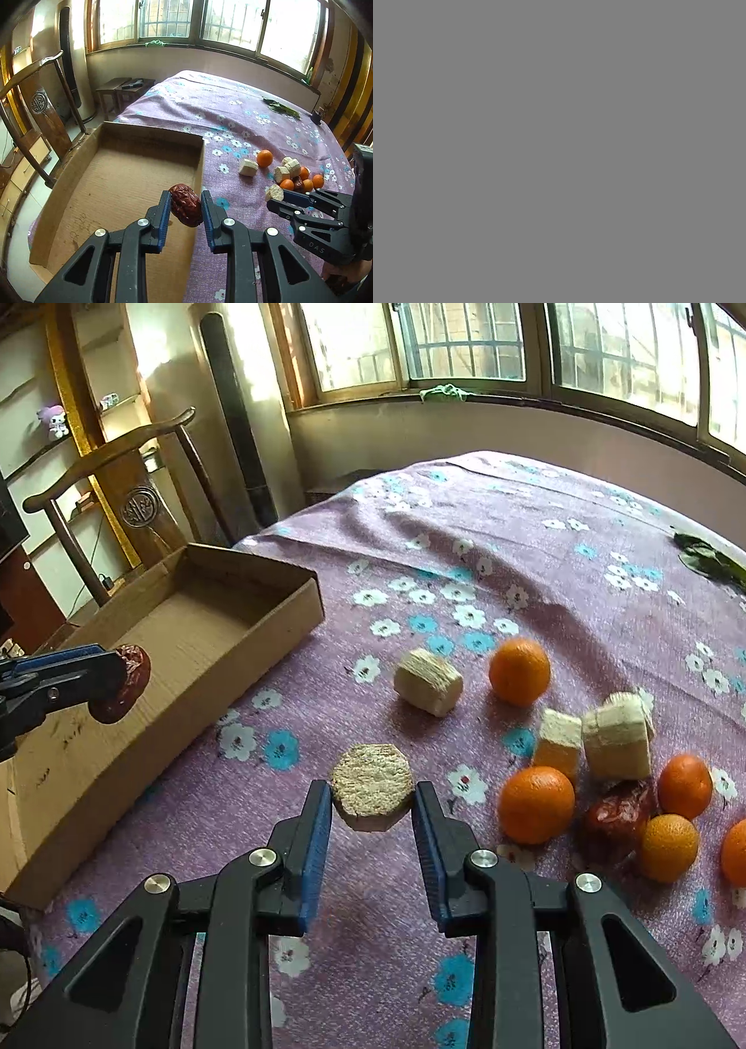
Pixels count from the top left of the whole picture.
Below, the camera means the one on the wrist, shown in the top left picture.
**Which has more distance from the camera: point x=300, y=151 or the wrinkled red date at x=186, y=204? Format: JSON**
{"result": "point x=300, y=151"}

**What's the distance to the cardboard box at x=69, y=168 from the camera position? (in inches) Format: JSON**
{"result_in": 6.9}

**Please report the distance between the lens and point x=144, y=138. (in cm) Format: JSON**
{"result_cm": 26.3}

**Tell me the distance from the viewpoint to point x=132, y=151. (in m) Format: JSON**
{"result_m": 0.253}

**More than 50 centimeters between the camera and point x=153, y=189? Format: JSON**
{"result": false}

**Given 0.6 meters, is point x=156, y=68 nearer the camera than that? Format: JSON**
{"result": false}

